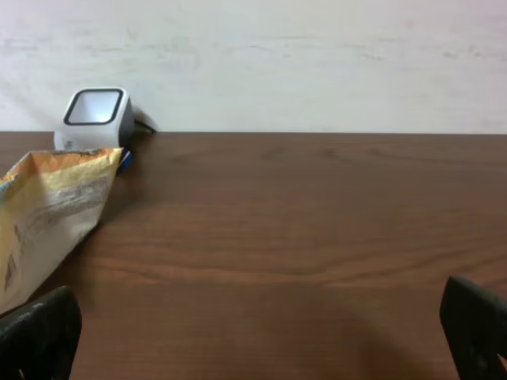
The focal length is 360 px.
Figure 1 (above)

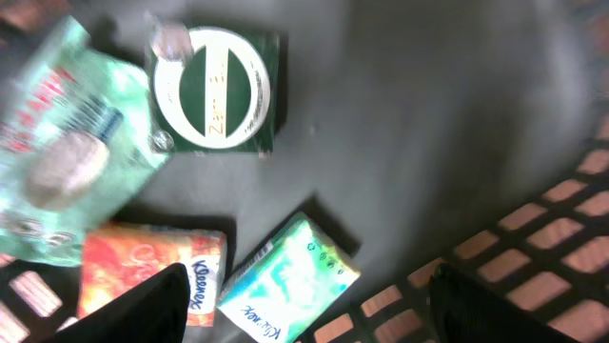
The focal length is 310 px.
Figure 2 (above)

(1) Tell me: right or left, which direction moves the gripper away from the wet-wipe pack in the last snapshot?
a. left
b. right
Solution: b
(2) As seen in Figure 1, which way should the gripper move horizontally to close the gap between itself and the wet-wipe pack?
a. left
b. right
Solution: a
